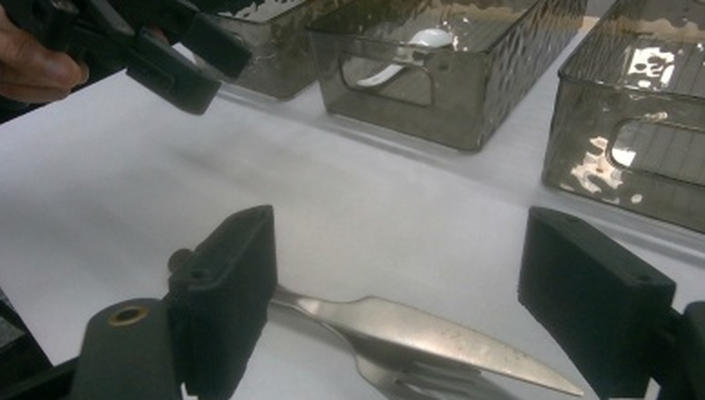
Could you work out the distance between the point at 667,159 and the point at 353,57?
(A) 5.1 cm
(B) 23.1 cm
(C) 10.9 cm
B
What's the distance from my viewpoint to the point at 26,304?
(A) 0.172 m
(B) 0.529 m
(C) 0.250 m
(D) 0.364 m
C
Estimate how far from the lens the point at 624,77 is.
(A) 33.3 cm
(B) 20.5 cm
A
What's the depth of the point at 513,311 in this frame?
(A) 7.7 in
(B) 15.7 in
A
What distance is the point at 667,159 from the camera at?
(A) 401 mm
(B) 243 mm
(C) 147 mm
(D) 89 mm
B
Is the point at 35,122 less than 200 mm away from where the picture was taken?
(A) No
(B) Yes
A
